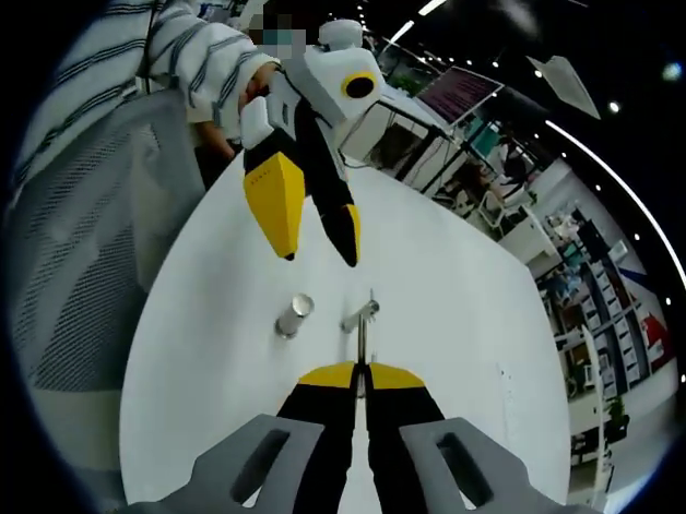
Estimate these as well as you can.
[request] In three-dimensional space, how far apart are the spot at (389, 359) and the spot at (231, 407), in mm?
[reply] 193 mm
[request] What's the camera depth reading for the spot at (317, 85), in mm?
[reply] 136 mm
[request] What is the distance between the camera and the spot at (296, 171), in mm?
[reply] 107 mm
[request] Kindly provide the distance between the spot at (317, 85) and the spot at (521, 168). I need it in mm.
[reply] 2466 mm
[request] depth check: the spot at (231, 407) vs the spot at (389, 359), which is farther
[reply] the spot at (389, 359)
[request] I want to know how far the spot at (475, 210) is from the camera. I need it in mm.
[reply] 2203 mm
[request] Tell me which of the spot at (521, 168) and the spot at (537, 266) sits nearer to the lens.
[reply] the spot at (521, 168)
[request] What's the length of the vector from the spot at (475, 210) to the spot at (537, 266), in mm?
[reply] 1814 mm
